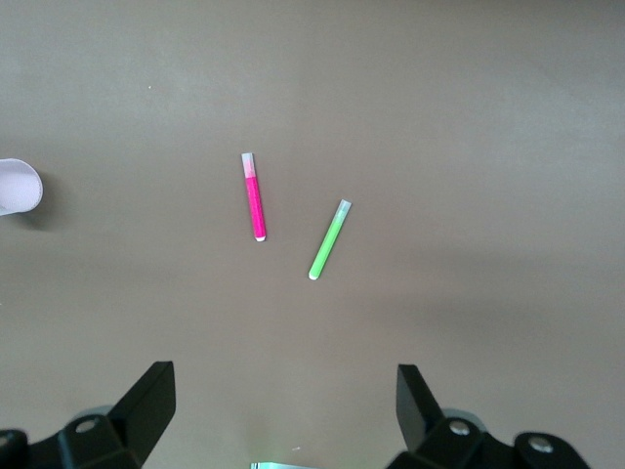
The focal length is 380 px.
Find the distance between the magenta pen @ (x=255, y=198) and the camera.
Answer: Looks like 564 mm.
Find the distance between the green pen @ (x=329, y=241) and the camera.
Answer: Looks like 575 mm.
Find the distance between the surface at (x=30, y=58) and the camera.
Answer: Looks like 541 mm.
